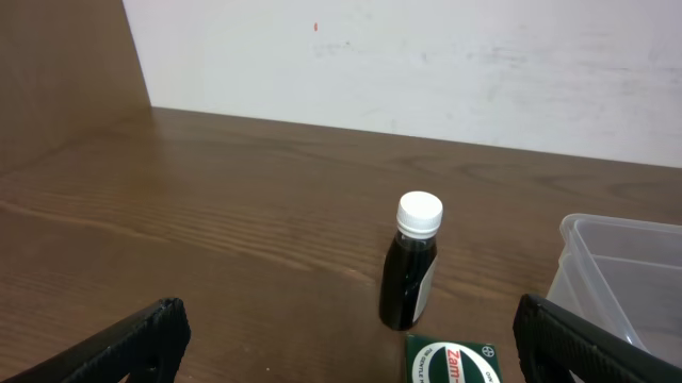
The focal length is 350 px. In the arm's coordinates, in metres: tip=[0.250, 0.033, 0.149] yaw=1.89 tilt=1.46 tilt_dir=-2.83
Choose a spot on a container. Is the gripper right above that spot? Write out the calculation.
Container: at (640, 254)
Going straight down, the gripper lands: below the image
Gap right in the image ≈ 0.221 m
Gap up in the image ≈ 0.126 m
Image right, in the arm's axes = (cos(yaw), sin(yaw)) = (cos(1.89), sin(1.89)) = (-0.314, 0.949)
Image up, in the arm's axes = (-sin(yaw), cos(yaw)) = (-0.949, -0.314)
Move = gap right × image right + gap up × image up = 0.221 × (-0.314, 0.949) + 0.126 × (-0.949, -0.314) = (-0.189, 0.170) m
Goal = tip + move = (0.250, 0.033) + (-0.189, 0.170) = (0.061, 0.203) m
Distance to move = √((-0.189)² + 0.170²) = 0.254 m
Lined up (within 0.02 m)? 0.254 ≥ 0.02, so no
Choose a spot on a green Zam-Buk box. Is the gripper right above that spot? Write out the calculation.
Green Zam-Buk box: at (441, 362)
Going straight down, the gripper lands: below the image
Gap right in the image ≈ 0.071 m
Gap up in the image ≈ 0.070 m
Image right, in the arm's axes = (cos(yaw), sin(yaw)) = (cos(1.89), sin(1.89)) = (-0.314, 0.949)
Image up, in the arm's axes = (-sin(yaw), cos(yaw)) = (-0.949, -0.314)
Move = gap right × image right + gap up × image up = 0.071 × (-0.314, 0.949) + 0.070 × (-0.949, -0.314) = (-0.089, 0.045) m
Goal = tip + move = (0.250, 0.033) + (-0.089, 0.045) = (0.161, 0.078) m
Distance to move = √((-0.089)² + 0.045²) = 0.100 m
Lined up (within 0.02 m)? 0.100 ≥ 0.02, so no
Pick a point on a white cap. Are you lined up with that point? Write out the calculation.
White cap: at (420, 206)
Going straight down, the gripper lands: below the image
Gap right in the image ≈ 0.053 m
Gap up in the image ≈ 0.128 m
Image right, in the arm's axes = (cos(yaw), sin(yaw)) = (cos(1.89), sin(1.89)) = (-0.314, 0.949)
Image up, in the arm's axes = (-sin(yaw), cos(yaw)) = (-0.949, -0.314)
Move = gap right × image right + gap up × image up = 0.053 × (-0.314, 0.949) + 0.128 × (-0.949, -0.314) = (-0.138, 0.010) m
Goal = tip + move = (0.250, 0.033) + (-0.138, 0.010) = (0.112, 0.043) m
Distance to move = √((-0.138)² + 0.010²) = 0.138 m
Lined up (within 0.02 m)? 0.138 ≥ 0.02, so no
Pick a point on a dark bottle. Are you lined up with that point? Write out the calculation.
Dark bottle: at (410, 256)
Going straight down, the gripper lands: below the image
Gap right in the image ≈ 0.050 m
Gap up in the image ≈ 0.117 m
Image right, in the arm's axes = (cos(yaw), sin(yaw)) = (cos(1.89), sin(1.89)) = (-0.314, 0.949)
Image up, in the arm's axes = (-sin(yaw), cos(yaw)) = (-0.949, -0.314)
Move = gap right × image right + gap up × image up = 0.050 × (-0.314, 0.949) + 0.117 × (-0.949, -0.314) = (-0.127, 0.011) m
Goal = tip + move = (0.250, 0.033) + (-0.127, 0.011) = (0.123, 0.044) m
Distance to move = √((-0.127)² + 0.011²) = 0.127 m
Lined up (within 0.02 m)? 0.127 ≥ 0.02, so no
